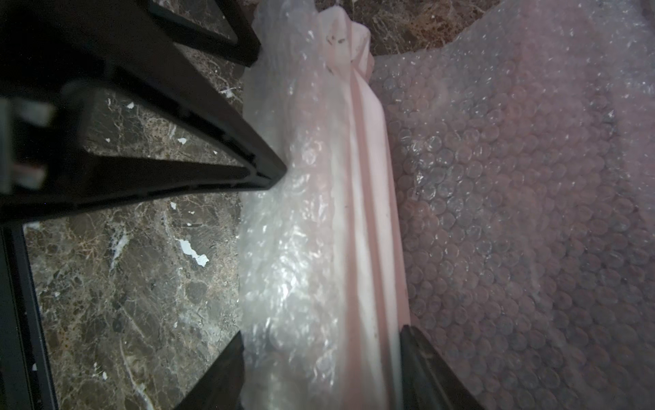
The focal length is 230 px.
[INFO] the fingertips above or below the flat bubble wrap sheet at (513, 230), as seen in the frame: below
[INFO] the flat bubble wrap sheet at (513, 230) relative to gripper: right 4.9 inches, then up 0.3 inches, then forward 2.7 inches
